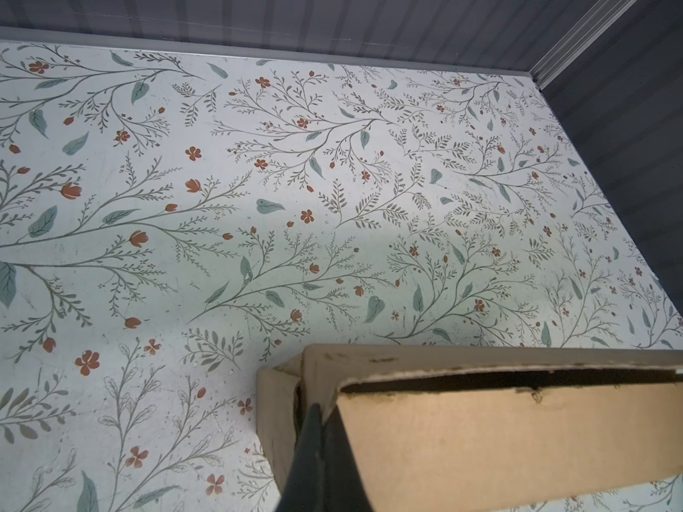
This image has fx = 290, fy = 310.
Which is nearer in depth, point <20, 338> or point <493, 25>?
point <20, 338>
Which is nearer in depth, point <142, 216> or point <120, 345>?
point <120, 345>
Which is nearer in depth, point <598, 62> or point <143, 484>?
point <143, 484>
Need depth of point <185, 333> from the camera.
about 0.248 m
